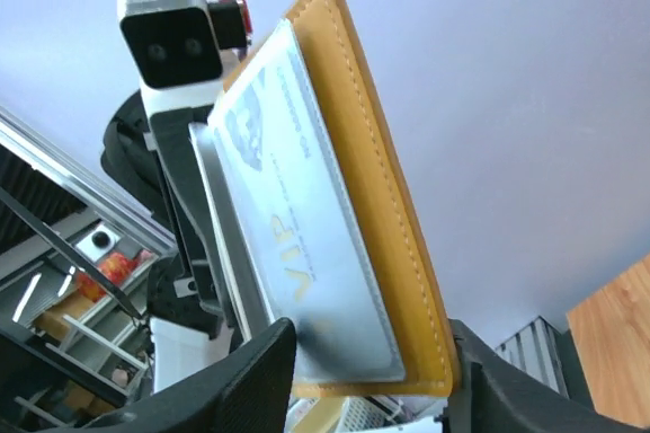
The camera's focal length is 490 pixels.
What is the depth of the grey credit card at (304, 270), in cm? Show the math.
True size ~ 9.7 cm
Endpoints: (240, 74), (341, 381)
Apparent size = sqrt((341 - 240)**2 + (381 - 74)**2) = 323 px
Distance = focal length * true size / apparent size = 490 * 9.7 / 323 = 14.7 cm
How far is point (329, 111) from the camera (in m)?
0.12
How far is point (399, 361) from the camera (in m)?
0.12
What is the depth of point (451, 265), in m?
0.71
